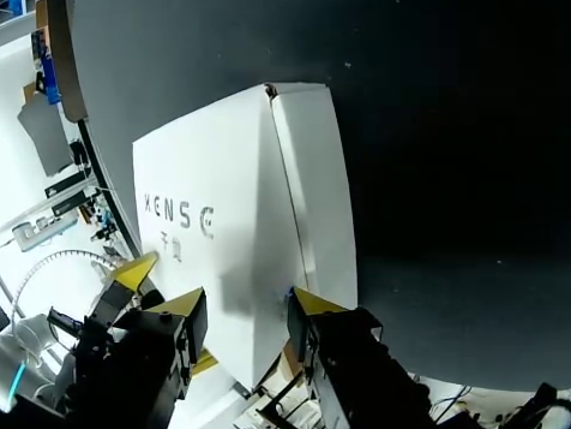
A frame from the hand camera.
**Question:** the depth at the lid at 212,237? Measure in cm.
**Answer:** 11.6 centimetres

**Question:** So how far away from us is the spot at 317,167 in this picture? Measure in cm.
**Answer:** 10.1 centimetres

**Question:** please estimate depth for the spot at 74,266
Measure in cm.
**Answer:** 228.5 centimetres

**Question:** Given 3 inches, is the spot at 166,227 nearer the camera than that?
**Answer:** no

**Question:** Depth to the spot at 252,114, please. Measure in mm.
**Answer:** 86 millimetres

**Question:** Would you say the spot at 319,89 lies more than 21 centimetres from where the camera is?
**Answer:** no

